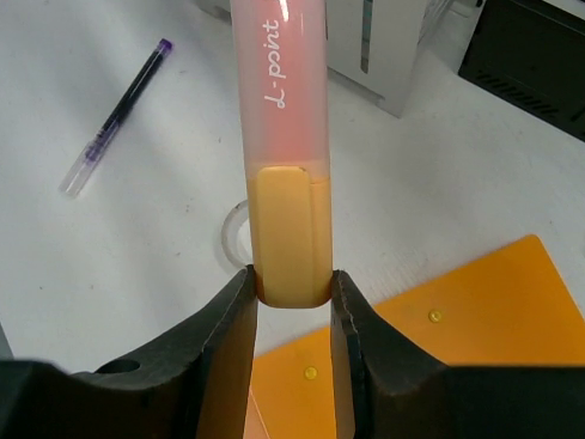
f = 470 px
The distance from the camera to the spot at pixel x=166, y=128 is 36.2 cm.
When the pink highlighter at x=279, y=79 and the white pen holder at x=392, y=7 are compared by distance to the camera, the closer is the pink highlighter.
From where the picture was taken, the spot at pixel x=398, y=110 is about 33.2 cm away.
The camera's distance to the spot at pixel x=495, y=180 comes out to 32.0 cm.
